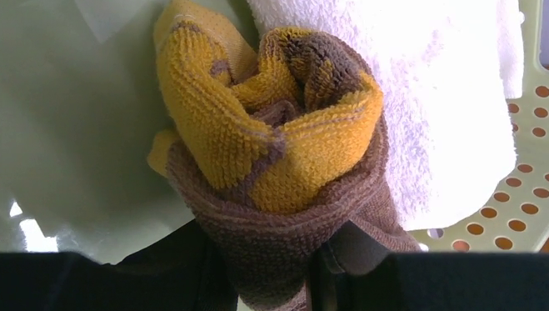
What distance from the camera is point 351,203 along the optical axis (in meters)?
0.083

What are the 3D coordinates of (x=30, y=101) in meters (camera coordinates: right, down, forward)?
(-0.070, -0.016, 0.106)

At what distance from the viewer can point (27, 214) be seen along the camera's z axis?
0.380 ft

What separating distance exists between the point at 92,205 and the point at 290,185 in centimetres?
8.0

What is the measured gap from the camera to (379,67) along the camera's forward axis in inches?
4.85

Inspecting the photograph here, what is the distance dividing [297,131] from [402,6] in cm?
7.6

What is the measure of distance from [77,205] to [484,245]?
0.627 ft

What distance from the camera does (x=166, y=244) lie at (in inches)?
3.37

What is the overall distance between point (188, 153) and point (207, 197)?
0.012 m

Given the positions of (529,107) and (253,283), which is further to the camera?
(529,107)

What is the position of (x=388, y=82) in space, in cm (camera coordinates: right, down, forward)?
(4.1, -2.6, 12.6)

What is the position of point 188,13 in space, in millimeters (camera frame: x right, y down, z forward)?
(-24, -40, 101)

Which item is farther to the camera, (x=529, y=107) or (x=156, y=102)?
(x=529, y=107)

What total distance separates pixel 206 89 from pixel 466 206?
14.5cm

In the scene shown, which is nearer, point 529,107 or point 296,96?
point 296,96

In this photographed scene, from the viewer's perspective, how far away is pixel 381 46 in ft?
0.399

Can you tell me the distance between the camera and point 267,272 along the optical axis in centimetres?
8.7

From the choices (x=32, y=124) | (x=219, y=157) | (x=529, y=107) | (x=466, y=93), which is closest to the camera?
(x=219, y=157)

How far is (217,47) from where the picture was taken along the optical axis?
0.097m

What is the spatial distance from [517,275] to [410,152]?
0.371 feet

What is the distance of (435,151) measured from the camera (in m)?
0.144

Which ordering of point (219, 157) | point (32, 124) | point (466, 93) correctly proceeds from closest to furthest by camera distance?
point (219, 157) → point (32, 124) → point (466, 93)

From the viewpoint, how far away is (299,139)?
77 millimetres
